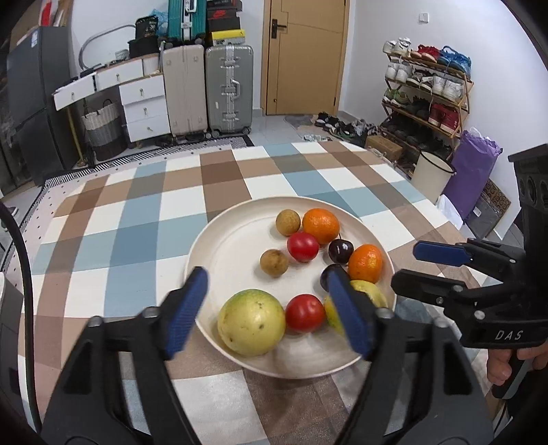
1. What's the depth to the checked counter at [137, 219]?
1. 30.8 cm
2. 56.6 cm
1
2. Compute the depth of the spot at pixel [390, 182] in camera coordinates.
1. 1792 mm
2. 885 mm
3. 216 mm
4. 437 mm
4
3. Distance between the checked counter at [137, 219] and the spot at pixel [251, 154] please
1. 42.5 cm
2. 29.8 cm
2
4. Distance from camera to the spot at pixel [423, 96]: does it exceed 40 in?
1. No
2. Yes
2
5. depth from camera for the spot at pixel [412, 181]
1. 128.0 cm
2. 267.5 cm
1
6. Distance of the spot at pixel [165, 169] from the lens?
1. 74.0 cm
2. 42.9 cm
2
